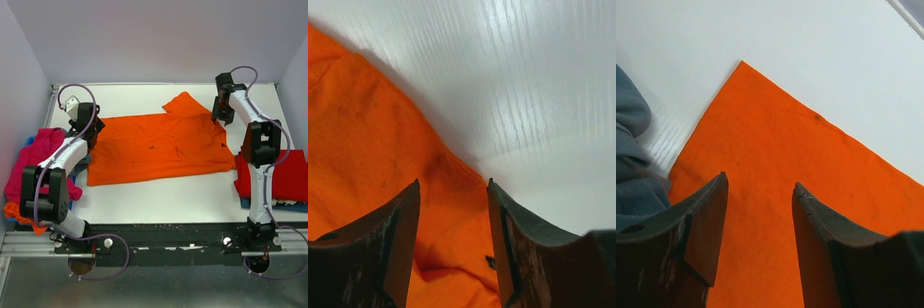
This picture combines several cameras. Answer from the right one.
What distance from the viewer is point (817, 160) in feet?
0.954

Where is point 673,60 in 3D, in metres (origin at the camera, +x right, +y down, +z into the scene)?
(-0.095, -0.092, 0.246)

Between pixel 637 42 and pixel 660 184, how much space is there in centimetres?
15.0

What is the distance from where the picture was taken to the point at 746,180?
0.259 meters

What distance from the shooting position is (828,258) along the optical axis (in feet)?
0.203

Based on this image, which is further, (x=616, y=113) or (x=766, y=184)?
(x=766, y=184)

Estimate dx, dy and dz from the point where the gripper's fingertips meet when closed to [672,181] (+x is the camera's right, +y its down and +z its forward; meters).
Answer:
(-0.083, 0.005, 0.084)

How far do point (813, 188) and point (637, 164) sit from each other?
0.187 meters

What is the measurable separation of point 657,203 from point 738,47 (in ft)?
0.620

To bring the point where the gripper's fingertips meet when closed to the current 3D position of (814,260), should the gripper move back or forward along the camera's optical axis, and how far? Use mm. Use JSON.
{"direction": "back", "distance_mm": 69}

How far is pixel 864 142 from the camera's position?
31.9cm

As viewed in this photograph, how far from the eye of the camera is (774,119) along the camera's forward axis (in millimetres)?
279

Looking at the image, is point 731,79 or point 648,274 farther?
point 731,79

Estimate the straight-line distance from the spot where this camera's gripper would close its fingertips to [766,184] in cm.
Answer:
11.8

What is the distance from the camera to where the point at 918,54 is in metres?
0.369

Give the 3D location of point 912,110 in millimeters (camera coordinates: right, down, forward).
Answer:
(200, -62, 354)

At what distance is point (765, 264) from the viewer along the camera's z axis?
0.256 metres

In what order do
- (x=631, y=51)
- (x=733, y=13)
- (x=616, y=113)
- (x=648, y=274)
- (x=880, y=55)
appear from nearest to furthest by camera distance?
(x=648, y=274)
(x=616, y=113)
(x=631, y=51)
(x=733, y=13)
(x=880, y=55)

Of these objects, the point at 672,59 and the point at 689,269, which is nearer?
the point at 689,269

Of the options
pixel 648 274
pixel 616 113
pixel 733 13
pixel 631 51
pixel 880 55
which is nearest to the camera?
pixel 648 274

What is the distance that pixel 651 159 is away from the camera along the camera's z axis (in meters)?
0.231

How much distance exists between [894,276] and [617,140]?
0.513ft

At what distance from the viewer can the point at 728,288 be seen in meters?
0.240

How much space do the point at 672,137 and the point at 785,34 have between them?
6.91 inches

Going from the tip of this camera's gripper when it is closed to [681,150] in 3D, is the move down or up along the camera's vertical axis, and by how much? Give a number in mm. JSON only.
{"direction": "up", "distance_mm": 23}

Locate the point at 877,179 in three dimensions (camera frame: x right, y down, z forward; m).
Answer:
(0.136, 0.032, 0.319)

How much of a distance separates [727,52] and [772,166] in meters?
0.130
